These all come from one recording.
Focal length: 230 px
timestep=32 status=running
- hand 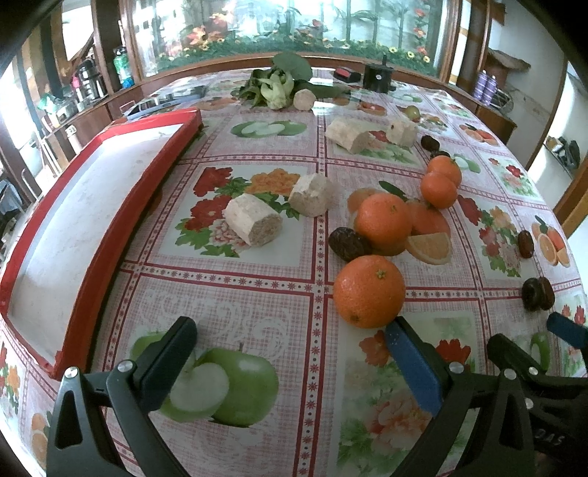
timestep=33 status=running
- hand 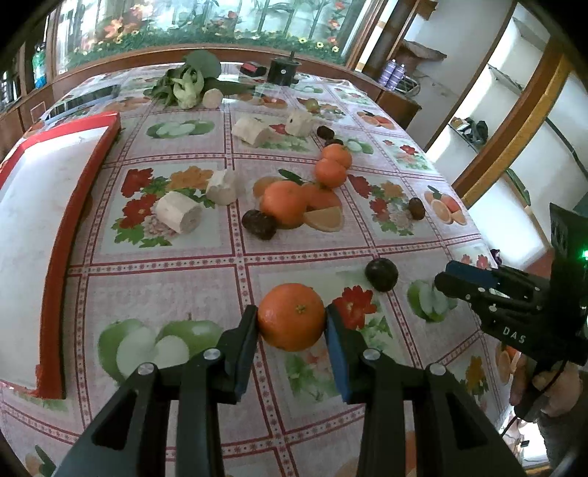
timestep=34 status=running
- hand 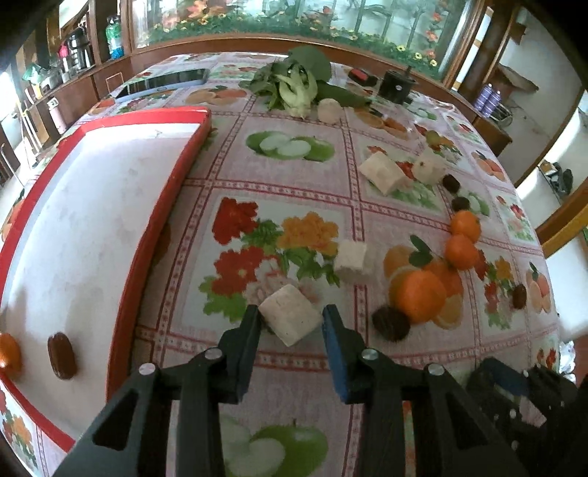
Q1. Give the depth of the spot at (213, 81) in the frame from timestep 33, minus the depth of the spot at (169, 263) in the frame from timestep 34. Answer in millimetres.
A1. 166 millimetres.

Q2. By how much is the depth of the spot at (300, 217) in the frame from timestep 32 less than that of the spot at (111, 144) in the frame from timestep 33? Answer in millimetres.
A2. 27 millimetres.

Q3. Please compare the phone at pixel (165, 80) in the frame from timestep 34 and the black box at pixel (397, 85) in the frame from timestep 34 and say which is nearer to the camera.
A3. The phone.

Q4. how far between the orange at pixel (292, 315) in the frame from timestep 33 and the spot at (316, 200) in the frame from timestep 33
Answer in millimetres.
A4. 140 millimetres.

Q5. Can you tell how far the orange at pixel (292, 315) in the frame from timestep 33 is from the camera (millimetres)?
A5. 102 millimetres.

